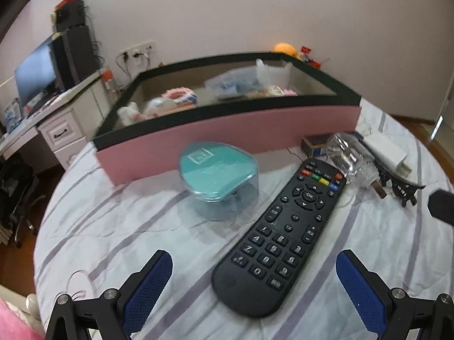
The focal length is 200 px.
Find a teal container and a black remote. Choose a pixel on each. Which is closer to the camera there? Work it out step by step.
Teal container: pixel (220, 175), depth ≈ 14.1 cm
Black remote: pixel (254, 277), depth ≈ 10.9 cm
Comparison: 10.9 < 14.1
Closer: black remote
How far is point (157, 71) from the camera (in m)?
0.28
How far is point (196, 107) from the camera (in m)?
0.15
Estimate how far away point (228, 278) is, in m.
0.11
